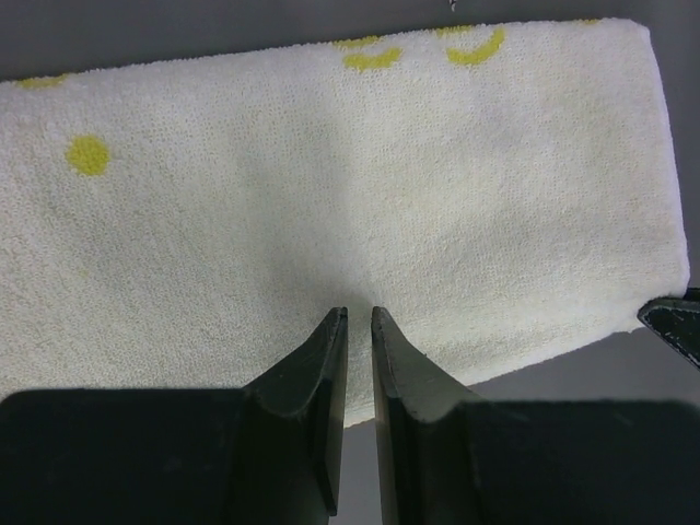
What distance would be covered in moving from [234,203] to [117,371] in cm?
6.4

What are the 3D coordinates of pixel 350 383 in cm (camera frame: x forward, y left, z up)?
(15.1, 0.2, -4.3)

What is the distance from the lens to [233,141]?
0.125 metres

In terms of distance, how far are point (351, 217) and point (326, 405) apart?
2.96 inches

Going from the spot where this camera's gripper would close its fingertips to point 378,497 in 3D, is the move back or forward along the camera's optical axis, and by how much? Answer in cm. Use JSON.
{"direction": "forward", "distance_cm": 6.3}

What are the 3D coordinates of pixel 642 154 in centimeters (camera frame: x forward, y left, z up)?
(15.6, -10.6, 4.0)

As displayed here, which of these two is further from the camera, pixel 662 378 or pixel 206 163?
pixel 662 378

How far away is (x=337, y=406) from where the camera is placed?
101mm

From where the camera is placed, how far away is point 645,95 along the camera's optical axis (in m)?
0.153

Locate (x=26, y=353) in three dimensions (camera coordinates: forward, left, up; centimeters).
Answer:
(12.4, 9.7, -2.7)

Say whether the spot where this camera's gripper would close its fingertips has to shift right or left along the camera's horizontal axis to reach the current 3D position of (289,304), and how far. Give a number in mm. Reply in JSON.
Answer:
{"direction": "left", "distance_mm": 23}

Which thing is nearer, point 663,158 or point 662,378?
point 663,158

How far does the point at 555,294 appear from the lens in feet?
0.517

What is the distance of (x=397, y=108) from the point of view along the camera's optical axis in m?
0.136

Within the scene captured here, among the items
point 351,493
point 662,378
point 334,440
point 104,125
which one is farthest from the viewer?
point 662,378

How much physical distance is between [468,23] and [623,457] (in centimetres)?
15.8

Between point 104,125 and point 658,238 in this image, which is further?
point 658,238

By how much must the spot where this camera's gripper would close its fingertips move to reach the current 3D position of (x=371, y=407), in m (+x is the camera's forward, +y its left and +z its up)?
(0.007, -0.005, -0.034)

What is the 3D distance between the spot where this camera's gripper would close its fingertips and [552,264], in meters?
0.074

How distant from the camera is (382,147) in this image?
0.450 feet

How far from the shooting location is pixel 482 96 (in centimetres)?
14.3

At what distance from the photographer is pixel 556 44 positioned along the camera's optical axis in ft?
0.484

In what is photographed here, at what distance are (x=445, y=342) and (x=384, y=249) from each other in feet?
0.138

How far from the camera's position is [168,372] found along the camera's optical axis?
0.137 m

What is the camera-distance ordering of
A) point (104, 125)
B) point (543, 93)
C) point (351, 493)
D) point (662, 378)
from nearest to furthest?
point (104, 125)
point (543, 93)
point (351, 493)
point (662, 378)

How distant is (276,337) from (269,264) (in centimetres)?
2.5

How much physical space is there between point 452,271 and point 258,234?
0.221 feet
